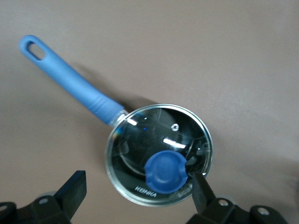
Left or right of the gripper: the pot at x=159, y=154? right
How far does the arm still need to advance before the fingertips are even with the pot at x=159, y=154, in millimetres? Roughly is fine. about 77 mm
